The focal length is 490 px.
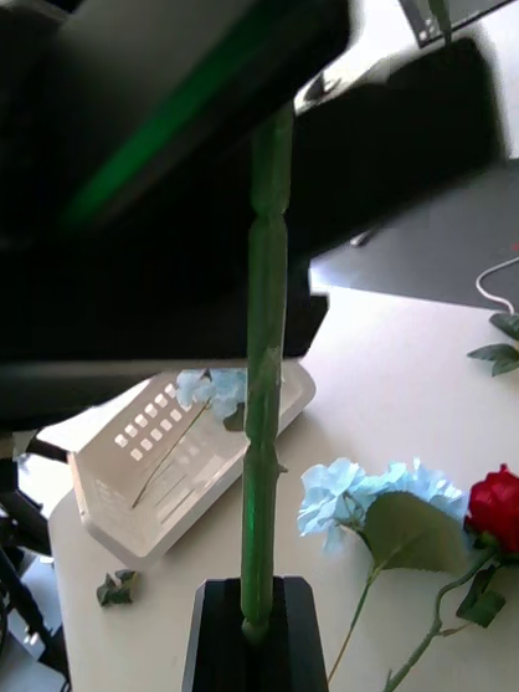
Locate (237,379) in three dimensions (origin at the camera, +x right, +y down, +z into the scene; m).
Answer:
(-0.035, 0.053, 0.770)

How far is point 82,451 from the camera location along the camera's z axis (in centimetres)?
81.8

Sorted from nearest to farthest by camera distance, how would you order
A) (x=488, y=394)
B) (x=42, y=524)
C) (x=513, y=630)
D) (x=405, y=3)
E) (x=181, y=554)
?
(x=513, y=630), (x=488, y=394), (x=181, y=554), (x=42, y=524), (x=405, y=3)

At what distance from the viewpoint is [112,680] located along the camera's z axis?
577 mm

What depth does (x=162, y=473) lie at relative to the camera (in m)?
0.820

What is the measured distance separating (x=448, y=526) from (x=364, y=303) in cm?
51.9

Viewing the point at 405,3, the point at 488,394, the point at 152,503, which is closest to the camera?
the point at 488,394

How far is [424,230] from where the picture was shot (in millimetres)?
2443

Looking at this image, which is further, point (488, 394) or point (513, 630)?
point (488, 394)

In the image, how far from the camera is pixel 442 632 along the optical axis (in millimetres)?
405

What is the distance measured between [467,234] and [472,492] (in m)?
2.006

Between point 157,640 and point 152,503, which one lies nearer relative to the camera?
point 157,640

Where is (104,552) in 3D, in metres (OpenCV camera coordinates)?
(-0.250, 0.333, 0.774)

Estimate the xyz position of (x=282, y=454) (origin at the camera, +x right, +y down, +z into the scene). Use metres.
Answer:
(0.032, 0.152, 0.687)

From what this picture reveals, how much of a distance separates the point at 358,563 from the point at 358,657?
0.287 feet

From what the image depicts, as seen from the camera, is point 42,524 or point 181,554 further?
point 42,524

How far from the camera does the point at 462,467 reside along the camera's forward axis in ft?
1.673

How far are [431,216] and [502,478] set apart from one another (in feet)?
7.556

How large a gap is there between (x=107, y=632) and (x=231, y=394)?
0.370m

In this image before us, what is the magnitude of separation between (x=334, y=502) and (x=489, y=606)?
14.0 cm

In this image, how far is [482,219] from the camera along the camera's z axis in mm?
2211

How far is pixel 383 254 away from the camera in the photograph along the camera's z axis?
250.8 cm

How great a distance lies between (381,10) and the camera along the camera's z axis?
7.346ft
